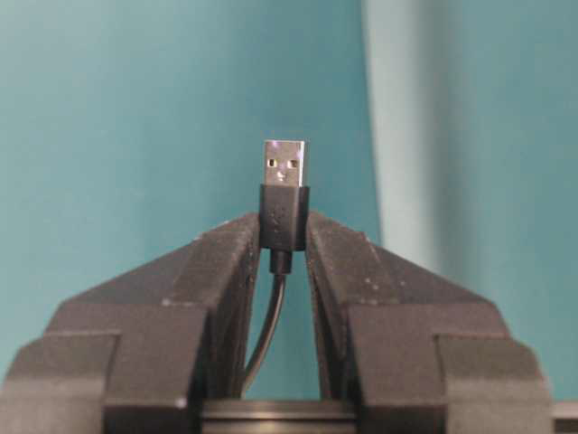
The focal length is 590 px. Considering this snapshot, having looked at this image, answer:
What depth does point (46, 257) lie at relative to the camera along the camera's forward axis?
0.318 metres

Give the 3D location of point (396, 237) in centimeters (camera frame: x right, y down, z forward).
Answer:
(8.0, 0.9, 42.1)

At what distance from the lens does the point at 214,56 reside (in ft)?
1.272

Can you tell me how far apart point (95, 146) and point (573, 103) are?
0.309 metres

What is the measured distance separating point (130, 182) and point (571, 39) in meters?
0.304

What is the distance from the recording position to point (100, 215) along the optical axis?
0.343m

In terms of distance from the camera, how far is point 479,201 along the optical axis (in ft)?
1.326

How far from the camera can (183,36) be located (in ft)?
1.249

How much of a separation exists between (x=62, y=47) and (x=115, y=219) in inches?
4.06

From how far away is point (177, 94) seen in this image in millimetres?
384

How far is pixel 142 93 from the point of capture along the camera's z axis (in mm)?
371

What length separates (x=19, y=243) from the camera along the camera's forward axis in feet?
1.014

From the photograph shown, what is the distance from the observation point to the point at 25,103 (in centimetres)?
32.0

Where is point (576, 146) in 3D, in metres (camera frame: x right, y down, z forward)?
(0.193, -0.053, 0.389)

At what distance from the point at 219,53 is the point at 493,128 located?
19.1cm

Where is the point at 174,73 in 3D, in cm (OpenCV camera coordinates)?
(-7.2, -9.9, 38.3)

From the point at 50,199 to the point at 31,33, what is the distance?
93 mm

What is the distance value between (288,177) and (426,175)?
0.890 ft
